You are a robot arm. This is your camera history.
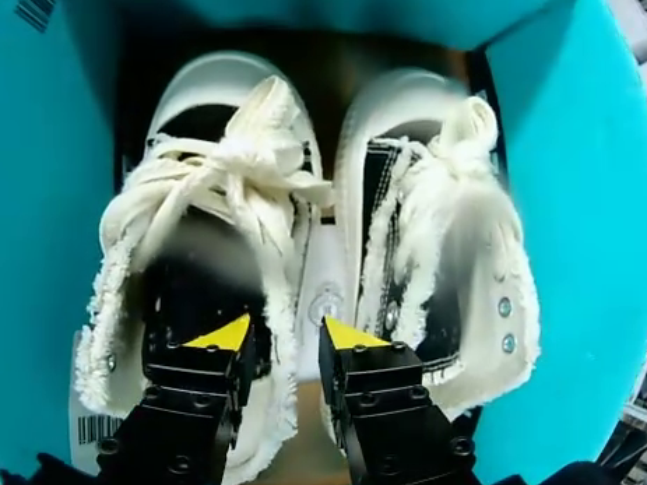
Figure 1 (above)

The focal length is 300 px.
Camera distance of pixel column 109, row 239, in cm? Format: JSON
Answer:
{"result_cm": 8.2}
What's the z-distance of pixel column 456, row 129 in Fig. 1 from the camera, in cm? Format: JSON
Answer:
{"result_cm": 13.1}
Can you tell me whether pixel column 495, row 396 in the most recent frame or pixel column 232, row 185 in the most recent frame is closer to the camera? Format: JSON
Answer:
{"result": "pixel column 232, row 185 in the most recent frame"}
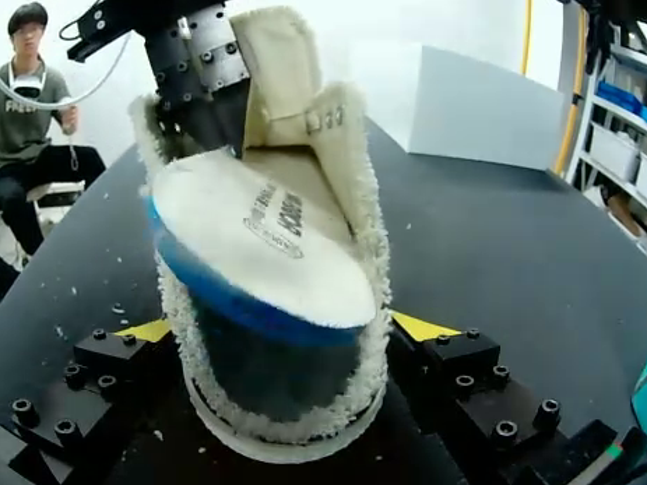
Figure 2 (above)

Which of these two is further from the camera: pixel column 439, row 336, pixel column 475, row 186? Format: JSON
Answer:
{"result": "pixel column 475, row 186"}
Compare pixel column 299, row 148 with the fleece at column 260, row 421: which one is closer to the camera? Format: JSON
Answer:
{"result": "fleece at column 260, row 421"}
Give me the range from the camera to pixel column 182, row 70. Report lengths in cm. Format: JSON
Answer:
{"result_cm": 10.9}
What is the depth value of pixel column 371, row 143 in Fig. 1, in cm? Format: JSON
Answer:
{"result_cm": 14.2}
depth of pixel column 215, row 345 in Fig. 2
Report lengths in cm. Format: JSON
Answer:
{"result_cm": 7.5}
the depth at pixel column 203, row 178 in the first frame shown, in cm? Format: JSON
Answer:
{"result_cm": 9.4}
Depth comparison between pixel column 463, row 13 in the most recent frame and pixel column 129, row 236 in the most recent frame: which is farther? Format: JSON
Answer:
{"result": "pixel column 463, row 13 in the most recent frame"}
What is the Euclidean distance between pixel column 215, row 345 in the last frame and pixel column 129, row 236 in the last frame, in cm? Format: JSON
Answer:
{"result_cm": 14.7}
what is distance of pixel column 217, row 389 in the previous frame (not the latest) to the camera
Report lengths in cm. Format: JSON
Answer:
{"result_cm": 7.4}
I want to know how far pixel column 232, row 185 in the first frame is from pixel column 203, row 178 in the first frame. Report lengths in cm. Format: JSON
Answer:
{"result_cm": 1.1}
